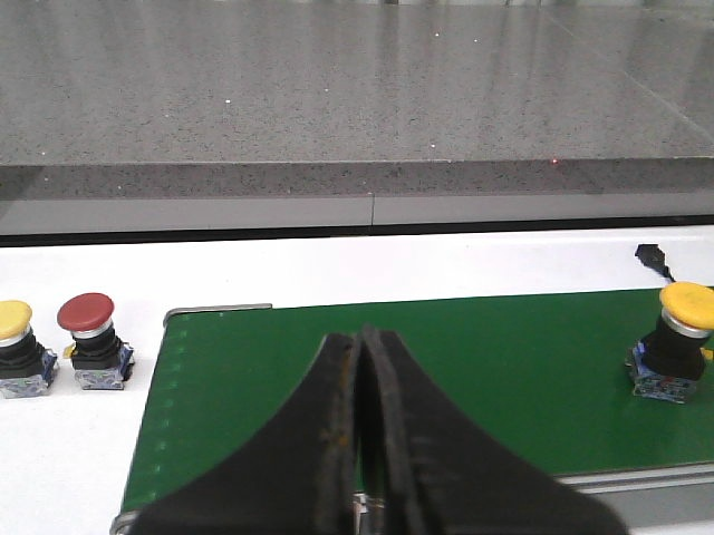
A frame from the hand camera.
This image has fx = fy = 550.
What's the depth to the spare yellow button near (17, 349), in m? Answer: 0.398 metres
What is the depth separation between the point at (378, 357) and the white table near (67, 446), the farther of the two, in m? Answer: 0.294 metres
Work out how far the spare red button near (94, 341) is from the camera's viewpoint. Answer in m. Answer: 0.403 metres
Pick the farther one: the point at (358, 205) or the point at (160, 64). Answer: the point at (160, 64)
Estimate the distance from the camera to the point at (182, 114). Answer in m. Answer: 0.619 metres
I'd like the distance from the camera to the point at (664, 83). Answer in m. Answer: 0.730 metres
